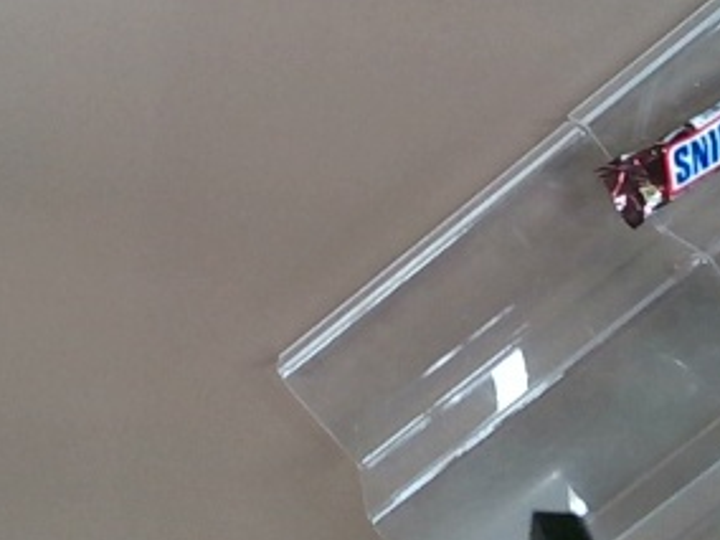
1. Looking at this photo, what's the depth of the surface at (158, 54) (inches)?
22.8 in
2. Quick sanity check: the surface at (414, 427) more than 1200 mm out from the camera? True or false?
false
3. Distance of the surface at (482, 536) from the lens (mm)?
636 mm
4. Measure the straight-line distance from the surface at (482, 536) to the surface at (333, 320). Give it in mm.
161 mm
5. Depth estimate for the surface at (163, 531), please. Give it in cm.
64.4 cm
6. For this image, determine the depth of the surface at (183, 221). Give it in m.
0.600 m
